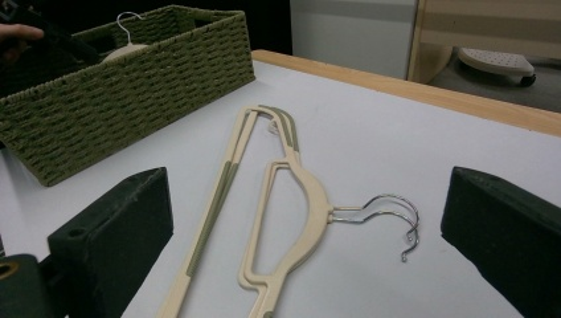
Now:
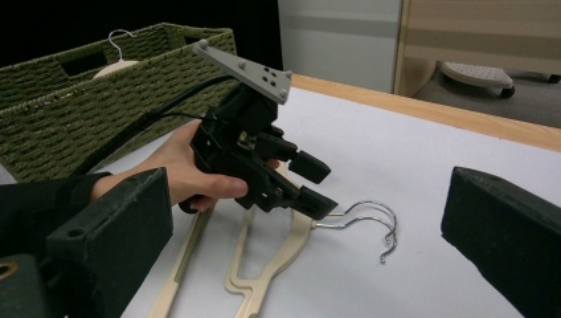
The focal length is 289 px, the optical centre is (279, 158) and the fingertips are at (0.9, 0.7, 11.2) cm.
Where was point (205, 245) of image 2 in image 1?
[218, 237]
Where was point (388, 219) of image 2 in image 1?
[410, 215]
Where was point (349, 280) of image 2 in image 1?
[369, 278]
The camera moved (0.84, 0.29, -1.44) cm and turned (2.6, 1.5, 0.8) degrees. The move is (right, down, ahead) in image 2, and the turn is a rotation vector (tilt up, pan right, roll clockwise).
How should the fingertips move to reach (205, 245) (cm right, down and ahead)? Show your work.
Same point in image 1: (218, 237)
Lens distortion: small
Corrected for the turn = (218, 237) rotated by (-2.6, -1.5, -0.8) degrees = (210, 253)
Parallax in y = 253 - 245 = 8 px, too small to triangulate
Estimated depth ≈ 28.7 cm
Right of the camera = (x - centre x) * depth / focal length = (205 - 279) * 28.7 / 289 = -7.3 cm
Down from the camera = (y - centre y) * depth / focal length = (245 - 158) * 28.7 / 289 = 8.6 cm
From the fingertips = (right, down, depth) - fingertips = (-7.3, 8.6, 28.7) - (0.9, 0.7, 11.2) = (-8.2, 7.9, 17.5) cm
Between the fingers? no
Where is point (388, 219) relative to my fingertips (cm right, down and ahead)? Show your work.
Same point in image 1: (410, 215)
Lens distortion: small
Corrected for the turn = (410, 215) rotated by (-2.6, -1.5, -0.8) degrees = (403, 226)
Parallax in x = 403 - 388 = 15 px
Pixels from centre = 403 - 279 = 124 px
Depth = (focal length * move right - pixels from centre * move ahead) / parallax = (289 * 0.84 - 124 * (-1.44)) / 15 = (242.76 - (-178.56)) / 15 = 421.32 / 15 = 28.1 cm
Right of the camera = (x - centre x) * depth / focal length = (388 - 279) * 28.1 / 289 = 10.6 cm
Down from the camera = (y - centre y) * depth / focal length = (219 - 158) * 28.1 / 289 = 5.9 cm
From the fingertips = (right, down, depth) - fingertips = (10.6, 5.9, 28.1) - (0.9, 0.7, 11.2) = (9.7, 5.2, 16.9) cm
Between the fingers? no
